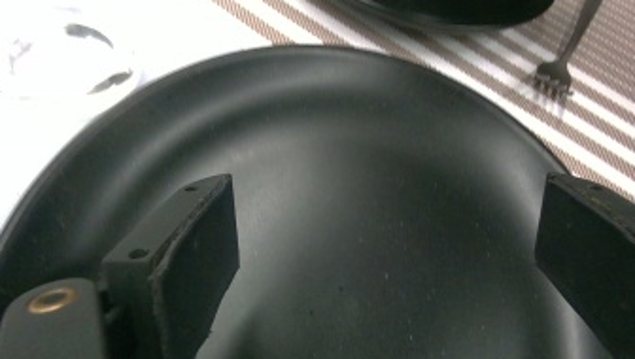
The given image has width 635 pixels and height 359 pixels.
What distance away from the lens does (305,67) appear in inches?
7.22

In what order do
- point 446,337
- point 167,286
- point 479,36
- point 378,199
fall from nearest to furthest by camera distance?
1. point 167,286
2. point 446,337
3. point 378,199
4. point 479,36

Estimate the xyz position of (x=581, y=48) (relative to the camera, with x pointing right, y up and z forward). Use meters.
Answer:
(0.189, 0.094, 0.276)

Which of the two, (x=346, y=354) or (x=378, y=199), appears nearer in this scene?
(x=346, y=354)

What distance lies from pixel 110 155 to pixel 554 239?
141 millimetres

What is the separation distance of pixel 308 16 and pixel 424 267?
167 mm

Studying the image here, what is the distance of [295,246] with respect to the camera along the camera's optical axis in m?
0.155

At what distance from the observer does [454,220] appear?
16.9 centimetres

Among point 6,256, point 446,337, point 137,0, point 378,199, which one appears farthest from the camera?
point 137,0

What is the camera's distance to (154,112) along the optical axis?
0.160 metres

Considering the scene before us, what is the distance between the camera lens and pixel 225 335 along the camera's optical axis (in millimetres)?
136

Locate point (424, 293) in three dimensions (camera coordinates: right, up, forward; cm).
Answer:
(4.0, -4.3, 15.3)

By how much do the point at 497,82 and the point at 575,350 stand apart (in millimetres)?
161

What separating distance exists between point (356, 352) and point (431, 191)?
0.074m

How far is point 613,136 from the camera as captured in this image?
9.30 inches

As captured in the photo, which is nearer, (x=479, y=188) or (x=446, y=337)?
(x=446, y=337)

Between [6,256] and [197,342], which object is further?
[6,256]

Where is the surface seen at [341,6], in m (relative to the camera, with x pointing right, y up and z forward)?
(0.015, 0.110, 0.257)

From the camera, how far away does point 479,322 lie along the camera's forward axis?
149mm

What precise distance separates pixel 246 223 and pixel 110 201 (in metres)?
0.047

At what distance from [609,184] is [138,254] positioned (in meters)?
0.243

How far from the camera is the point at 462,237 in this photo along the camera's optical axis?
0.166 m

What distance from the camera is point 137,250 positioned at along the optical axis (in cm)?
6.9
